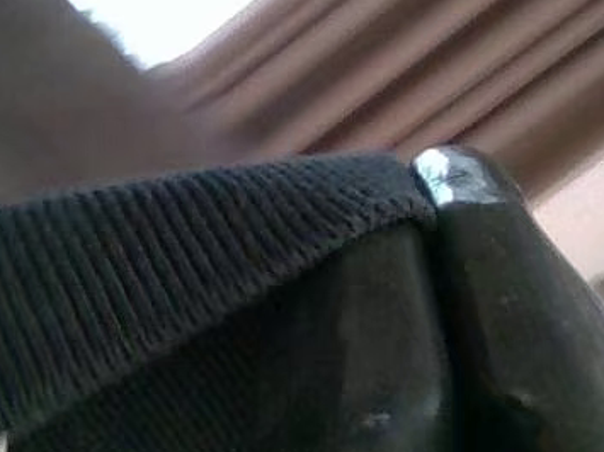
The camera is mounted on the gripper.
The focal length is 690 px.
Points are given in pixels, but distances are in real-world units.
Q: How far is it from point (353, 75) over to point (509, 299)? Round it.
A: Roughly 109 centimetres.
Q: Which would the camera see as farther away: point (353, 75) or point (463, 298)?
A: Point (353, 75).
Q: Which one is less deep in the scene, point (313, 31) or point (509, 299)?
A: Point (509, 299).
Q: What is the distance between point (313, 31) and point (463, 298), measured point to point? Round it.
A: Roughly 109 centimetres.
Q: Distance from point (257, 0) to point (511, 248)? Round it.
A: Roughly 108 centimetres.
